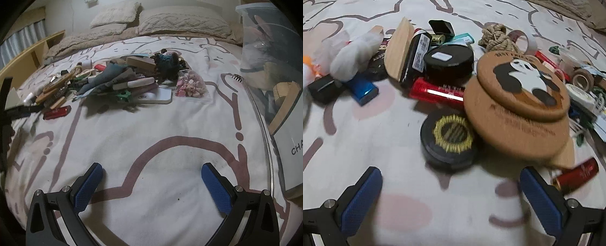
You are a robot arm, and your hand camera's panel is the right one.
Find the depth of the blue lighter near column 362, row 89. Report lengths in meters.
The depth is 0.143m.
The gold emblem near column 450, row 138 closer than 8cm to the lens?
Nope
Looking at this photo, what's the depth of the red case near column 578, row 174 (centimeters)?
I'd say 12.3cm.
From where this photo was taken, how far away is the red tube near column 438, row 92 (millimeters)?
I'd say 138mm.
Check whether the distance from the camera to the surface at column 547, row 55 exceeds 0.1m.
Yep
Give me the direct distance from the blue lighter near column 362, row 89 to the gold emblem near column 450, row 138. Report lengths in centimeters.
approx 10.0cm
